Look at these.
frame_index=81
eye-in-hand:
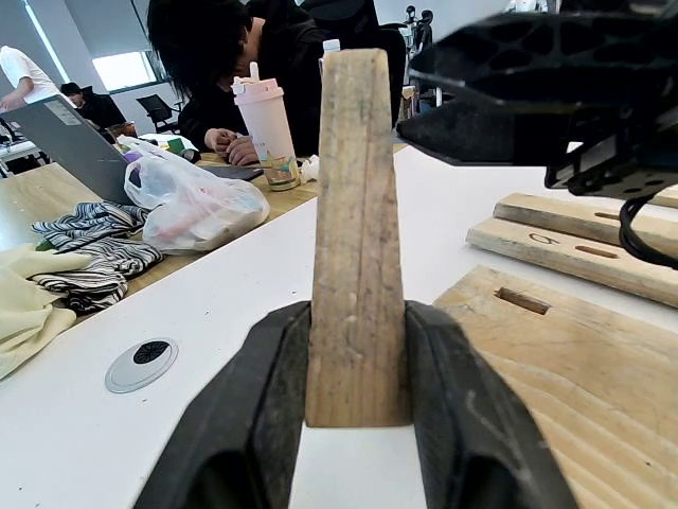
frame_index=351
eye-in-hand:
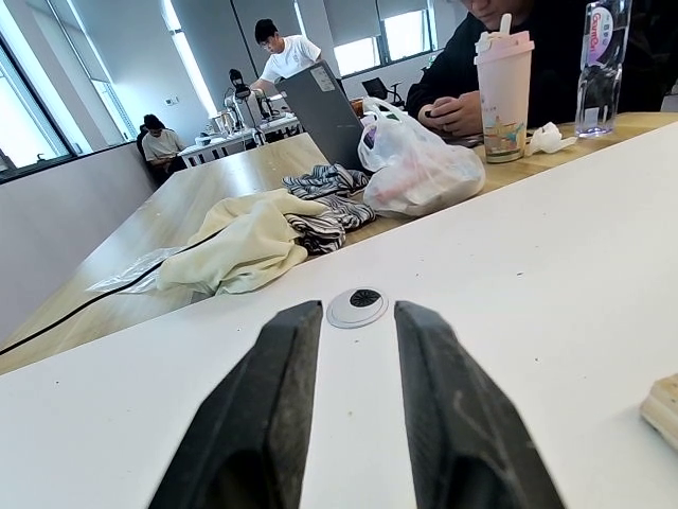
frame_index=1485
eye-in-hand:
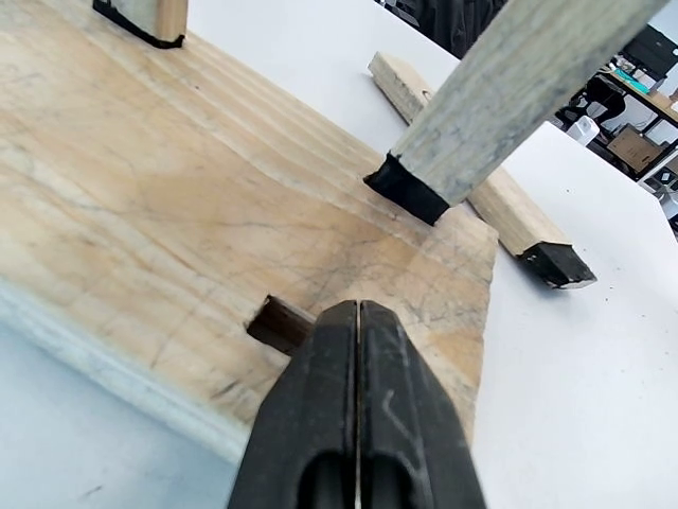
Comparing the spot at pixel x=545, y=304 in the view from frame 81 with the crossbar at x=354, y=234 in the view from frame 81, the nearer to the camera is the crossbar at x=354, y=234 in the view from frame 81.
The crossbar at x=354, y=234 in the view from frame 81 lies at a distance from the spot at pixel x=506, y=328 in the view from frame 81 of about 164 millimeters.
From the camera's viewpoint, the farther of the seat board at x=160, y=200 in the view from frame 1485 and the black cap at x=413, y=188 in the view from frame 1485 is the black cap.
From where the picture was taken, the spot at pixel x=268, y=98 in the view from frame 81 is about 585 millimeters away.
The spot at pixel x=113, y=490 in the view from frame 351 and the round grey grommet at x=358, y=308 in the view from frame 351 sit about 211 millimeters from each other.
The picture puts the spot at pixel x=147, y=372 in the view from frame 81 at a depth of 274 millimeters.
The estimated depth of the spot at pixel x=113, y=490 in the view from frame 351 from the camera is 201 millimeters.
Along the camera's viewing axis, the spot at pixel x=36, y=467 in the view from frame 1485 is 69 millimeters out.
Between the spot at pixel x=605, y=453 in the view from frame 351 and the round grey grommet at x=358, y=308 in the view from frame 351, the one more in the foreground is the spot at pixel x=605, y=453 in the view from frame 351.
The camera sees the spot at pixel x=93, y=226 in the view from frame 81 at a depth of 545 millimeters.
